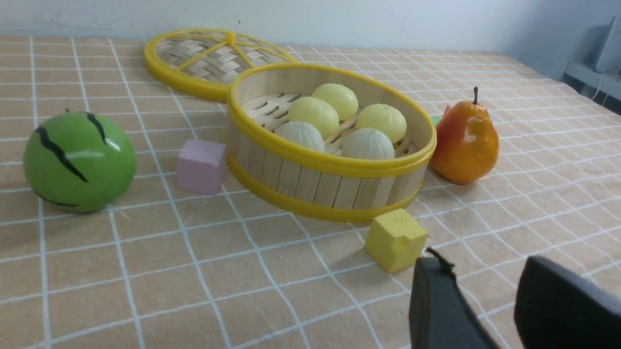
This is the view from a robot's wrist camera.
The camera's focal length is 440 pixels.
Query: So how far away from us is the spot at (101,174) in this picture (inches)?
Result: Around 12.3 in
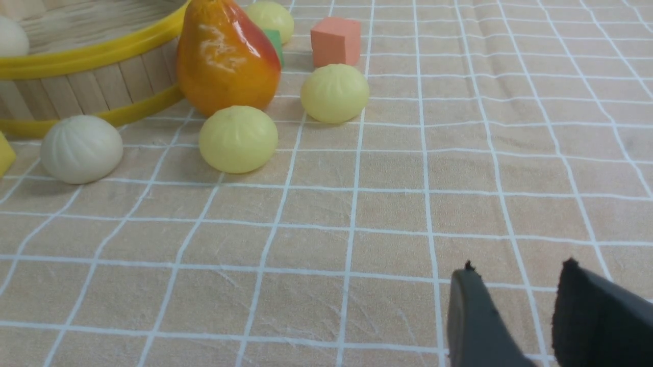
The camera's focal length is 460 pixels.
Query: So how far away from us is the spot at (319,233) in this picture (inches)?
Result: Around 10.9 in
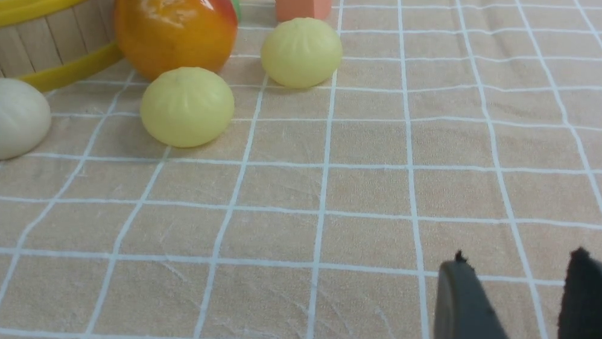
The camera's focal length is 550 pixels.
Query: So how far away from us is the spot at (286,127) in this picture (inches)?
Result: Around 12.9 in
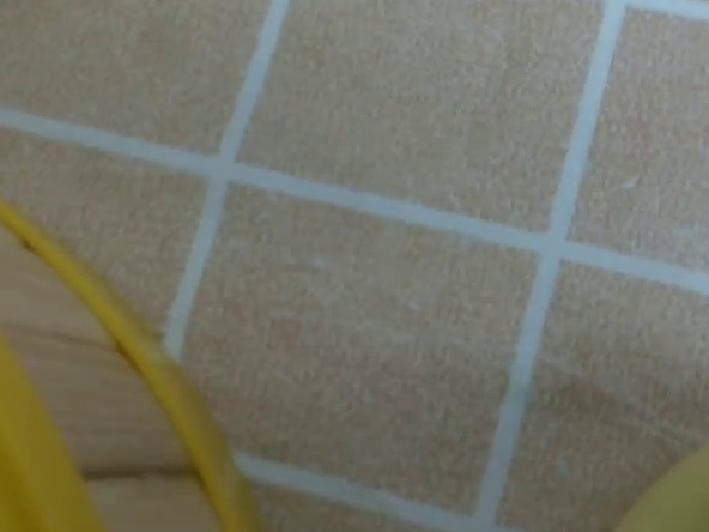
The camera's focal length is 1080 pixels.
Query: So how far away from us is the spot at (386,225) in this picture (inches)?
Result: Around 5.8 in
